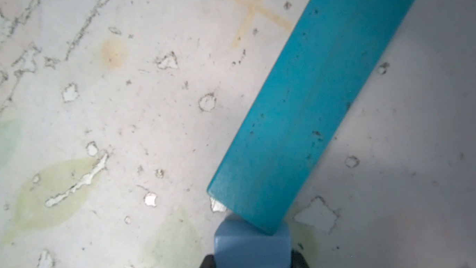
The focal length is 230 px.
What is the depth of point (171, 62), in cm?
10.0
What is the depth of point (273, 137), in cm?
8.1
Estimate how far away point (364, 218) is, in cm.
9.3
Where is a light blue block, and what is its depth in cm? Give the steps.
Pixel: (314, 63)
Endpoints: (270, 71), (345, 114)
Size in pixels = √((345 - 270)² + (114 - 71)²) = 86 px
Actual size ≈ 2.8 cm
Depth = focal length · actual size / size in pixels = 230 · 2.8 / 86 = 7.5 cm
